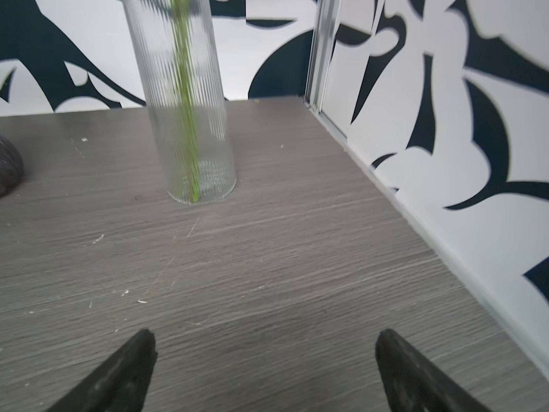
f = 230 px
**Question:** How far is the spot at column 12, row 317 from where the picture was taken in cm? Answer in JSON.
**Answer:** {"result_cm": 18.0}

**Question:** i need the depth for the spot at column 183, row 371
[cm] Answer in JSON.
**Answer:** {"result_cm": 15.9}

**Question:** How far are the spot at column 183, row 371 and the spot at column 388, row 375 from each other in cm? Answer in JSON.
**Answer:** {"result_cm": 13.7}

